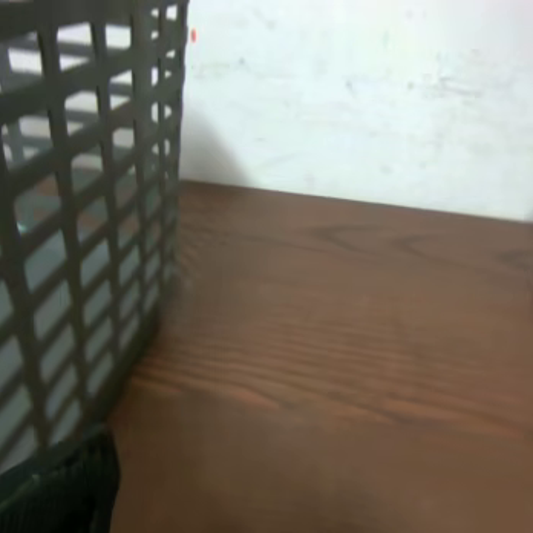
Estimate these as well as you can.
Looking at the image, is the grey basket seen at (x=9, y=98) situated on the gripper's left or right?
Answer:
For the grey basket seen at (x=9, y=98), it's left.
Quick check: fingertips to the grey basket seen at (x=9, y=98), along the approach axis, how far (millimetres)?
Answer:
80 millimetres forward.
